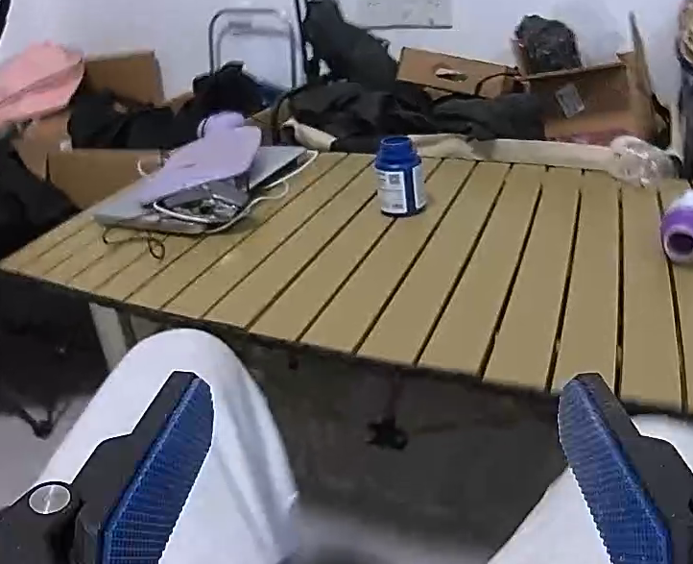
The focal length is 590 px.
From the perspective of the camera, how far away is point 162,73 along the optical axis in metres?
1.769

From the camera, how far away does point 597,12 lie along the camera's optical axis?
118.9 centimetres

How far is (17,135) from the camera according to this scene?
1489mm

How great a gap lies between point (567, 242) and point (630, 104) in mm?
451

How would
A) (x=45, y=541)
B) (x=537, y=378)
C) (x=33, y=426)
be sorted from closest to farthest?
(x=45, y=541)
(x=537, y=378)
(x=33, y=426)

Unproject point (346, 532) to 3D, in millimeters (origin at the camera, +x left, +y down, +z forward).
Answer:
(5, 369, 815)

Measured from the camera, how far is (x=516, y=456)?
89.7 cm

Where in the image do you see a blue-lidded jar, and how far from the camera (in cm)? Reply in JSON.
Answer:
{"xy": [401, 174], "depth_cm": 75.3}

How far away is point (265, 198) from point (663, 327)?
0.594 m

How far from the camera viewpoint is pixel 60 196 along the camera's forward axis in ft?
4.009

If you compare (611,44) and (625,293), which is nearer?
(625,293)

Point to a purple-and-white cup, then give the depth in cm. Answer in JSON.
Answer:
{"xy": [686, 227], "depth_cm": 58.9}

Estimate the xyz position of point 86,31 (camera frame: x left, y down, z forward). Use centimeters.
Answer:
(93.2, -85.2, 180.2)

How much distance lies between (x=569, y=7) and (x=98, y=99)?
1.457 m

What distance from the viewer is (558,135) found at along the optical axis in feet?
3.234

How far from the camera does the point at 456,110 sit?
3.230 feet

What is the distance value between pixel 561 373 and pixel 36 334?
101.7cm

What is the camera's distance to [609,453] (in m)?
0.089

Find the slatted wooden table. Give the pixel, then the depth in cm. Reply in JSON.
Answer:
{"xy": [492, 309], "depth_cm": 57.8}

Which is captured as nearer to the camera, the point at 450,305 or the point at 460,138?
the point at 450,305
